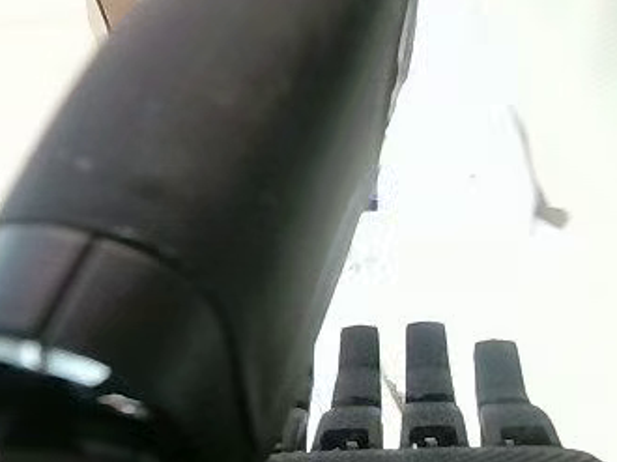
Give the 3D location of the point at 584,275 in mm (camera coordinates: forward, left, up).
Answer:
(366, -184, -29)

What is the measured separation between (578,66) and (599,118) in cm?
3.7

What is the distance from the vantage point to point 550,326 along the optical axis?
1.256ft

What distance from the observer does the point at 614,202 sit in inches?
14.01

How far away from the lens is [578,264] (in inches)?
14.51

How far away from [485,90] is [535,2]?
0.199 ft

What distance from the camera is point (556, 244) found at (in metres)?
0.38

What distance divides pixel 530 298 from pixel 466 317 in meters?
0.05

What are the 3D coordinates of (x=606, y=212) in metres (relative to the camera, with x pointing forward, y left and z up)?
(0.358, -0.192, 0.012)

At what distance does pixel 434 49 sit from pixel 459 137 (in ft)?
0.23

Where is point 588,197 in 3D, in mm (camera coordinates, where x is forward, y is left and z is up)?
(365, -182, 22)

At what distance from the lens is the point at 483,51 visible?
0.42 m

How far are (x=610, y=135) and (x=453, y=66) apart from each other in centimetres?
12.7

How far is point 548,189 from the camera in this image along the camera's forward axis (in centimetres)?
38.3

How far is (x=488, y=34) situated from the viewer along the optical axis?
0.41 meters

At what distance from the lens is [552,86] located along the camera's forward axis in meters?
0.38

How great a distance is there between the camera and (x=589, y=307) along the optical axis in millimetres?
365
